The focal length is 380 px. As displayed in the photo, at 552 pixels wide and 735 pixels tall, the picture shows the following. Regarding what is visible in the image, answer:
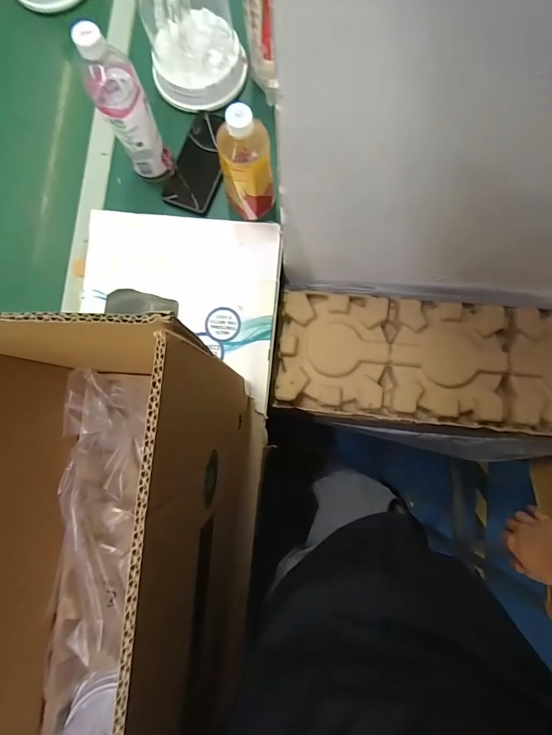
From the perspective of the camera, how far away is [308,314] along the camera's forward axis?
61.5cm

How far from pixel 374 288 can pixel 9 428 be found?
0.526m

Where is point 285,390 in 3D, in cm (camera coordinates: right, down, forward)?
(1.5, 3.6, 59.4)

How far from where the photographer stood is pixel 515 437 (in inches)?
24.11

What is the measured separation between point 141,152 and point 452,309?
1.750 ft

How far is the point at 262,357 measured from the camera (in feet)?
1.899

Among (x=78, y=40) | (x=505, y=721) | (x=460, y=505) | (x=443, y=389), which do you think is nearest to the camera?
(x=505, y=721)

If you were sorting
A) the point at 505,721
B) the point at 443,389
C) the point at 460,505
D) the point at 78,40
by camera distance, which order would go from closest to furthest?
the point at 505,721, the point at 78,40, the point at 443,389, the point at 460,505

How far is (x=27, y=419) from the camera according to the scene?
0.408 metres

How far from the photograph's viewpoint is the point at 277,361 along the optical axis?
635 millimetres

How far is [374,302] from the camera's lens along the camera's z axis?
61.3 centimetres

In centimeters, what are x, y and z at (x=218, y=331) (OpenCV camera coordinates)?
(-8.9, -5.6, 58.8)

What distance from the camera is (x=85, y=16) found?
2.396ft

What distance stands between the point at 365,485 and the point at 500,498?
82.3 centimetres

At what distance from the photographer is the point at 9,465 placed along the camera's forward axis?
38.5cm

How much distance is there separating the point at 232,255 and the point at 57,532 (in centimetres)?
45.1

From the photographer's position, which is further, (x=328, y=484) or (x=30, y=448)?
(x=328, y=484)

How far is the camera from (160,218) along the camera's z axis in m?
0.623

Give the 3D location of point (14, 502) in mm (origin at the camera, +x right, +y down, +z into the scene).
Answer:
(-279, 144, 403)

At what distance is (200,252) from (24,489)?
0.405 metres

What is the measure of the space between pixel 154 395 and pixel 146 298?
44.1 cm

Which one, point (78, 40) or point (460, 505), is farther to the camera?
point (460, 505)

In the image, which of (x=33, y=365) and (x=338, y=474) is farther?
(x=338, y=474)
